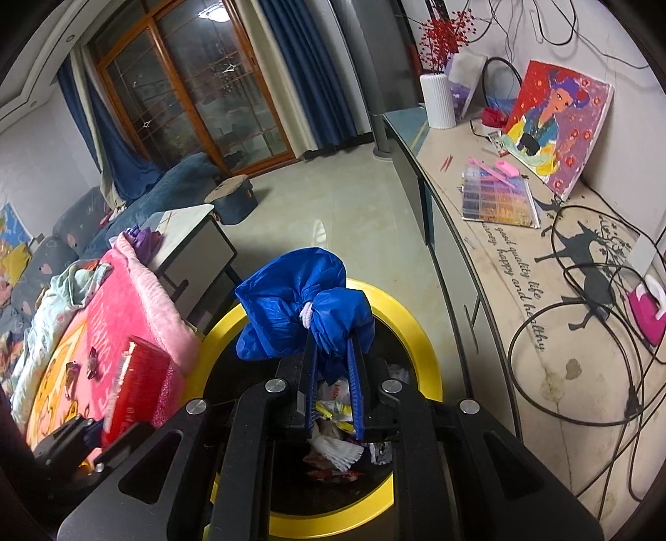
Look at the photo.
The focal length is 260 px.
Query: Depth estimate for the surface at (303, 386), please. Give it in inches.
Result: I'd say 3.1 inches.
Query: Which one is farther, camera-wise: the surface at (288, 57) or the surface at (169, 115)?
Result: That would be the surface at (169, 115).
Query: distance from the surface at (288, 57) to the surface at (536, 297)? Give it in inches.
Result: Roughly 76.1 inches in a straight line.
